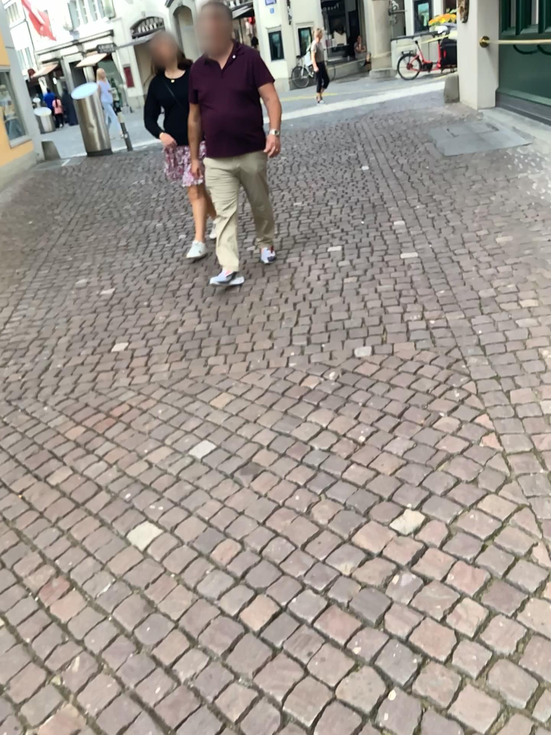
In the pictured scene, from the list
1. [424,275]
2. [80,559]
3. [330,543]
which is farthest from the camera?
[424,275]

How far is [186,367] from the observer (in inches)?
129

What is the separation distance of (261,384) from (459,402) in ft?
3.03

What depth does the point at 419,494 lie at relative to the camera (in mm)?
2082

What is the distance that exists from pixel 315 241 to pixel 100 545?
302cm

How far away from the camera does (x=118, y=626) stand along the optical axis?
1854 mm

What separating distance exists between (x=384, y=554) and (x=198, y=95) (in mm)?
3455

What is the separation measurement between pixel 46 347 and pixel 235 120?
75.2 inches

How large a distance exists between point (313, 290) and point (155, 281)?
53.7 inches

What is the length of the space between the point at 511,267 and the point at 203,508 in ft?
7.86

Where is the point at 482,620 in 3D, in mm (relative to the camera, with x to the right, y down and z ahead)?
(545, 683, 1616)

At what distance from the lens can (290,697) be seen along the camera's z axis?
1544 mm

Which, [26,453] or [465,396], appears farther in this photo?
[26,453]

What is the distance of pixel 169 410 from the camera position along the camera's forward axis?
2.91m

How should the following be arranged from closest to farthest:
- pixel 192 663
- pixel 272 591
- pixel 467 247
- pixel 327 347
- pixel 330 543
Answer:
pixel 192 663 → pixel 272 591 → pixel 330 543 → pixel 327 347 → pixel 467 247

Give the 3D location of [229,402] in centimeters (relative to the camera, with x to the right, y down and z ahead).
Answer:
(-21, 20, 287)

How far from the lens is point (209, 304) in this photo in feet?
13.1

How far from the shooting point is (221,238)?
15.2ft

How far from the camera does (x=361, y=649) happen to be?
1.61 meters

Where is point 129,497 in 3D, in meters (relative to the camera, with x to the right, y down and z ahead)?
(-0.56, 0.53, 2.39)

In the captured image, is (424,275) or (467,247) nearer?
(424,275)

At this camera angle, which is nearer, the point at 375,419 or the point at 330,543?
the point at 330,543

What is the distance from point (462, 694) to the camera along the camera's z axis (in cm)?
146
